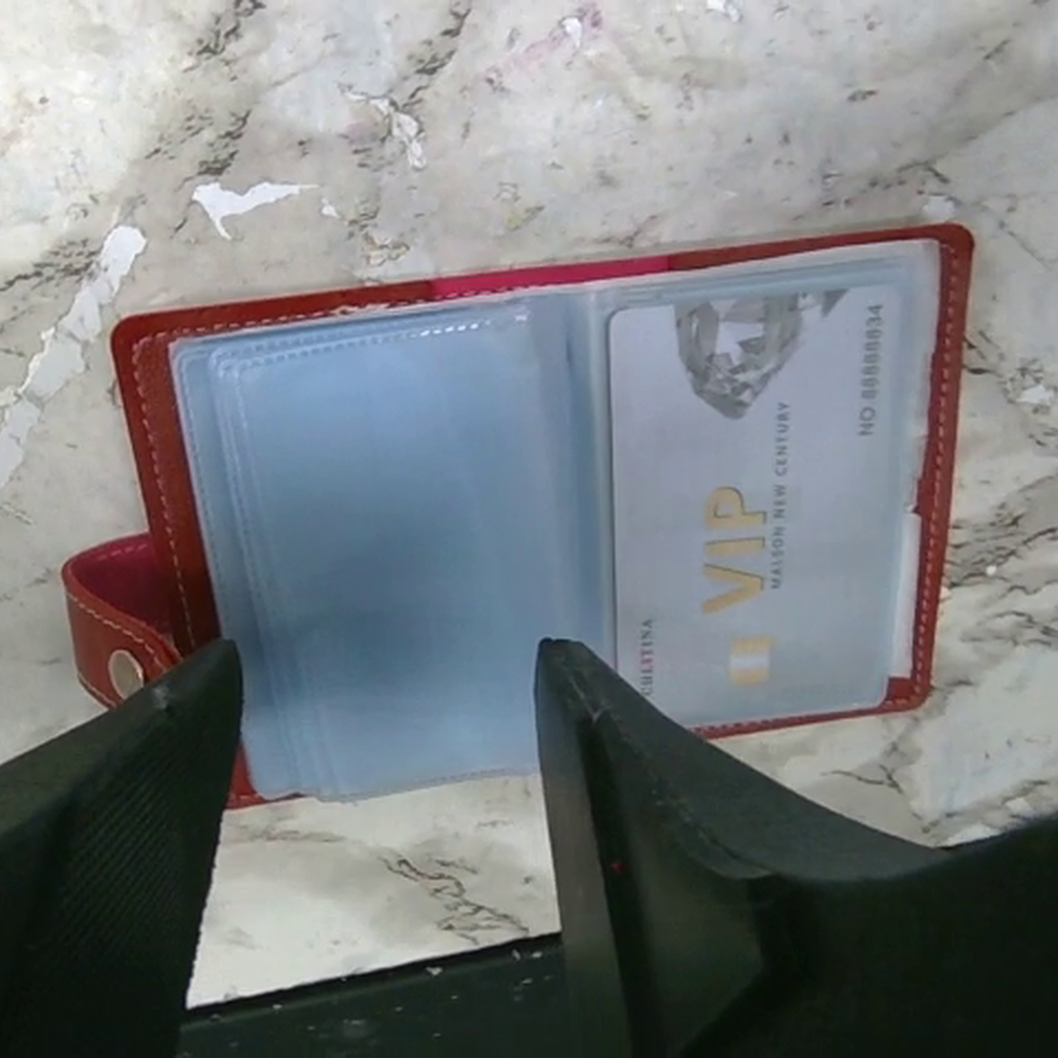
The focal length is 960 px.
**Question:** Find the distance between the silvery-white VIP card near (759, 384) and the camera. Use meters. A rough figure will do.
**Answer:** 0.18 m.

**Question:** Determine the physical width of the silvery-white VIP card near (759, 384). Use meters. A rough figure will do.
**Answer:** 0.06 m.

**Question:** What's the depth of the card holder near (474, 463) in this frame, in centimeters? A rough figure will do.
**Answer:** 18 cm.

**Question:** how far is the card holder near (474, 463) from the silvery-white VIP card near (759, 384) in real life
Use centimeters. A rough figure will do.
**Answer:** 5 cm.

